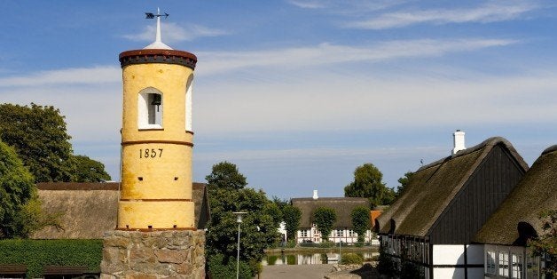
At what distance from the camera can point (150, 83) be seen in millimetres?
19531

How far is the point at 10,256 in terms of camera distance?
3919cm

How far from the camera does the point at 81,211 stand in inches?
1833

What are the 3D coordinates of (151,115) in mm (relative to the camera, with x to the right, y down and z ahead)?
(-3639, -672, 20594)

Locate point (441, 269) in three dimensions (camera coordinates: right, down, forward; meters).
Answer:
(6.10, 4.87, 27.00)

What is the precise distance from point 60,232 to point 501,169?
29110 millimetres

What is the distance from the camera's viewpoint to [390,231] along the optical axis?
36.4 m

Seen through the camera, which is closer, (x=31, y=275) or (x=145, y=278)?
(x=145, y=278)

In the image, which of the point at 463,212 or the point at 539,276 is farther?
the point at 463,212

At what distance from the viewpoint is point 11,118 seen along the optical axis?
56.9m

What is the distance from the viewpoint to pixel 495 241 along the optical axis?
23984mm

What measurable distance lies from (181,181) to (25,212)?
2648cm

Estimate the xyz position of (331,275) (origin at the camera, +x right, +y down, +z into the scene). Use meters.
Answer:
(2.99, 7.71, 40.81)

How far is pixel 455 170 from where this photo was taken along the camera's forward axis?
30.3 metres

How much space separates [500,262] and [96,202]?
29650 millimetres

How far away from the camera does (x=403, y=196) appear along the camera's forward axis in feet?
133

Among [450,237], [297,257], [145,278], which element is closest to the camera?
[145,278]

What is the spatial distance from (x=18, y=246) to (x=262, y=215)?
44.4 feet

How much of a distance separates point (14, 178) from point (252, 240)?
1396 centimetres

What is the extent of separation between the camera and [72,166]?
2336 inches

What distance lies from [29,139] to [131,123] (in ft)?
131

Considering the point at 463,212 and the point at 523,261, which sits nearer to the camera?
the point at 523,261

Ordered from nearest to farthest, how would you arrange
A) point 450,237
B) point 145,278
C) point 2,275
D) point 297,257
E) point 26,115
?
point 145,278, point 450,237, point 2,275, point 26,115, point 297,257
